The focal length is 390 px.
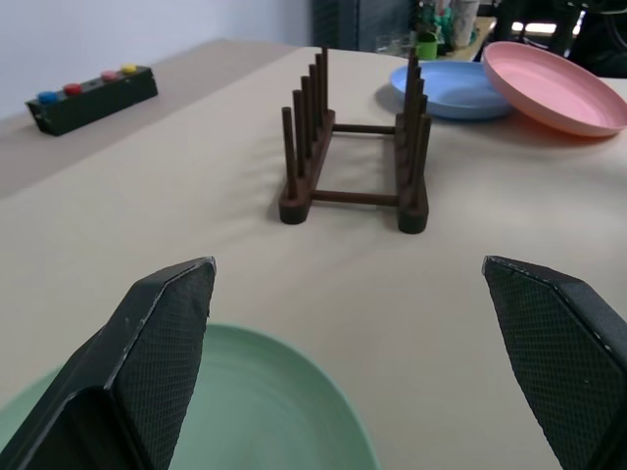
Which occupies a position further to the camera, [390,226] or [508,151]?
[508,151]

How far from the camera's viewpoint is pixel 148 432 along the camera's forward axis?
0.063 meters

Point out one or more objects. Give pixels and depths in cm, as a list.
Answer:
- rack [354, 196]: 34.1 cm

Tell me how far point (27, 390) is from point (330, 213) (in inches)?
9.28

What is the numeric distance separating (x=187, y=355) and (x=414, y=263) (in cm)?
22.4

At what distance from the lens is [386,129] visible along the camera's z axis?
454 millimetres

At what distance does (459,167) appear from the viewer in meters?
0.393

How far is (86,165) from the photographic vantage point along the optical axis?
17.01 inches

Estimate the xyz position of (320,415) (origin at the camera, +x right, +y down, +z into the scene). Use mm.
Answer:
(4, 86, 185)

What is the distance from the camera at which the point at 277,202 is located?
35.4cm

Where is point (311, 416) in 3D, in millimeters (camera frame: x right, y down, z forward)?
(-1, 87, 186)

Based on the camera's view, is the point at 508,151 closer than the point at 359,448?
No

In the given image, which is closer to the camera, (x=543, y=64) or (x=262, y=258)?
(x=262, y=258)

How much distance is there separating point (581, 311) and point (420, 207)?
249 mm

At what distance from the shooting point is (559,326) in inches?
2.81

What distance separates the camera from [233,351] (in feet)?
0.713

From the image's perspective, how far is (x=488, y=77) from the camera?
444 mm

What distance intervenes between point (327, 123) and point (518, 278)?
379mm
